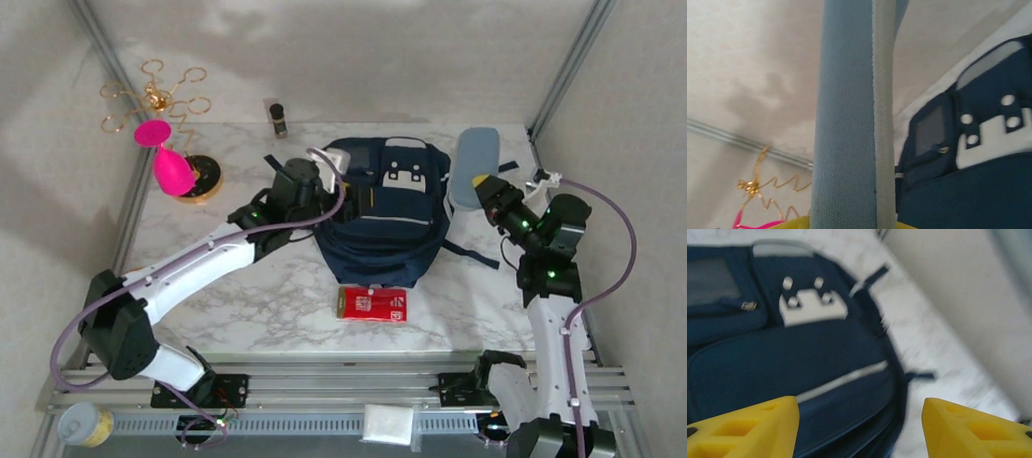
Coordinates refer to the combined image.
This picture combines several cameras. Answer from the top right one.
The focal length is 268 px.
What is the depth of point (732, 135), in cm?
95.7
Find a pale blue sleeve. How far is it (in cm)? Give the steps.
Position in the image: (850, 111)
Edges: (816, 123), (893, 127)
Size in the image = sqrt((893 - 816)**2 + (127 - 123)**2) = 77 px
Physical size ~ 2.1 cm
Depth = focal length * physical size / size in the image = 268 * 2.1 / 77 = 7.3 cm
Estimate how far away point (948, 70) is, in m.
0.609
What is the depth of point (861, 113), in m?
0.071
